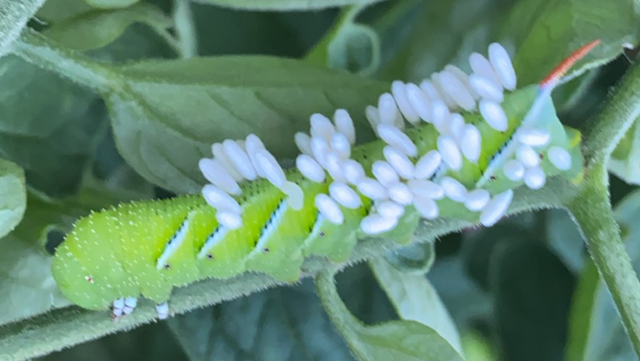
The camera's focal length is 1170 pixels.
the cluster of white cocoons seen at (398,151) grasp width (millimetres): 14
physical length of the cluster of white cocoons seen at (398,151) (millimetres): 37
true width of the green leaf seen at (223,109) (millimetres): 15
measured distance the cluster of white cocoons seen at (398,151) to the green leaf seen at (223,109) (millimetres): 21
the cluster of white cocoons seen at (398,151) observed depth (millimetres): 124
the green leaf seen at (223,109) distance from lens (millimetres): 132
